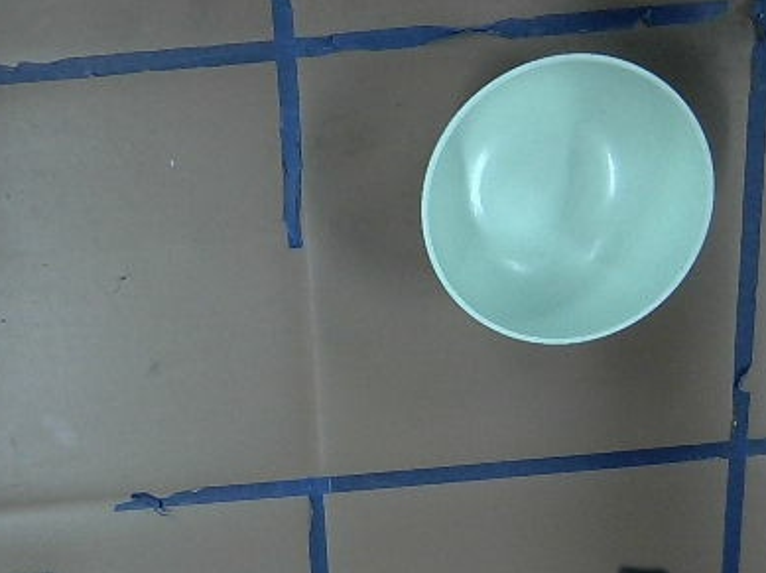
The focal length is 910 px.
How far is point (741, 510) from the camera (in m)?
0.520
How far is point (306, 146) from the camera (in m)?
0.462
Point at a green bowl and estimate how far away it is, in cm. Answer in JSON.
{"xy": [568, 190], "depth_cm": 46.7}
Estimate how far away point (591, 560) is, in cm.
52.5
